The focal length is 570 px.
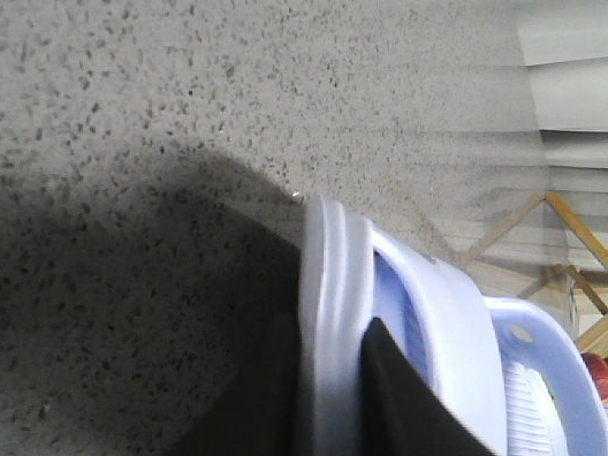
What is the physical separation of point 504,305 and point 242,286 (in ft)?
0.365

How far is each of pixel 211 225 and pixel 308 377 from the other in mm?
86

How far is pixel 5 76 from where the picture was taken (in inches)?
4.53

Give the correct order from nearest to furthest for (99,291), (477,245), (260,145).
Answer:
(99,291)
(260,145)
(477,245)

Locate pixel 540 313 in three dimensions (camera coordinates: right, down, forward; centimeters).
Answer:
(9.9, 3.6, 23.7)

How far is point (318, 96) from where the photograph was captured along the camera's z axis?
8.85 inches

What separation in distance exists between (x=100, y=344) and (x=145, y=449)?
1.43 inches

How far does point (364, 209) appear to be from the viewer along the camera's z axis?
275mm

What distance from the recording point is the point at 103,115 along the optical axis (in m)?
0.136

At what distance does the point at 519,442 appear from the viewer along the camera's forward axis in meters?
0.240

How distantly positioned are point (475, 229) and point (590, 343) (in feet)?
1.402

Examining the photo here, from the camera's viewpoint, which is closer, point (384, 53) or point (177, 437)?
point (177, 437)

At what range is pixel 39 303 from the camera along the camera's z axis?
128 millimetres

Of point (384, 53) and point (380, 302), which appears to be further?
point (384, 53)

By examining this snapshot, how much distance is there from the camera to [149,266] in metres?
0.154

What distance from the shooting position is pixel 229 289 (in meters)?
0.186

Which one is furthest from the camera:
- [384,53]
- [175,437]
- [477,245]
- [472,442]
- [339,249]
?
[477,245]

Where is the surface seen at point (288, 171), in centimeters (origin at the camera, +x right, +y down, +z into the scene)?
(-0.6, -2.1, 21.0)

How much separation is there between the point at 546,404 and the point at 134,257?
0.190m

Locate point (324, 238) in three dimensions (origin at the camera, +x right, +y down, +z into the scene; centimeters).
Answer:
(0.4, 0.2, 11.6)

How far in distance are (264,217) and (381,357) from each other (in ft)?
0.363

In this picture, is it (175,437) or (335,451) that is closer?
(335,451)

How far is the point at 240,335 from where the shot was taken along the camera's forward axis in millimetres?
193
